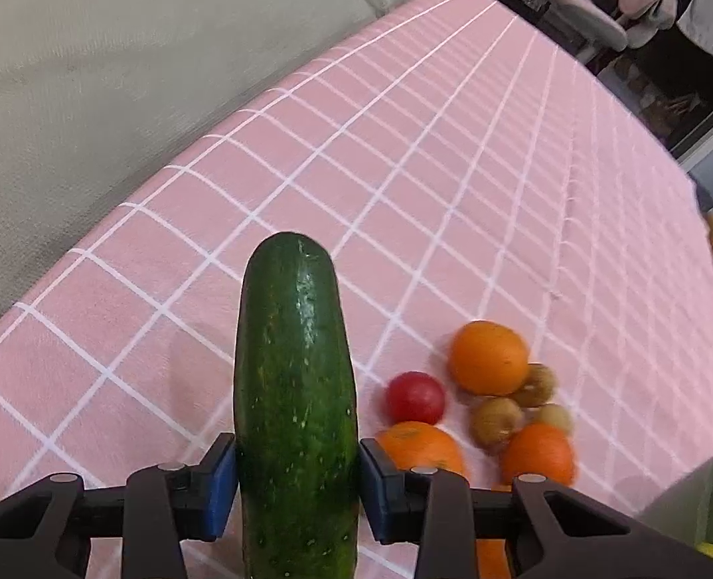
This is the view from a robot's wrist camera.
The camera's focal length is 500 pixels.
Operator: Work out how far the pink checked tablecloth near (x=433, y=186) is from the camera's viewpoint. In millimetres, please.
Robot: 330
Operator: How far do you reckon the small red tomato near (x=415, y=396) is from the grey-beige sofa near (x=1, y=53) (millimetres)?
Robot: 307
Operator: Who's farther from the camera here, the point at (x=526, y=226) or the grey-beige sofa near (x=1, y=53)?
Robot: point at (x=526, y=226)
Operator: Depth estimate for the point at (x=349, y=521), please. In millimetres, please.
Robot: 126
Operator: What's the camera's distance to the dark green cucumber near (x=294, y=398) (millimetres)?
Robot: 127
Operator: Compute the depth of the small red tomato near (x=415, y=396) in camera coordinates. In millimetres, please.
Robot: 207
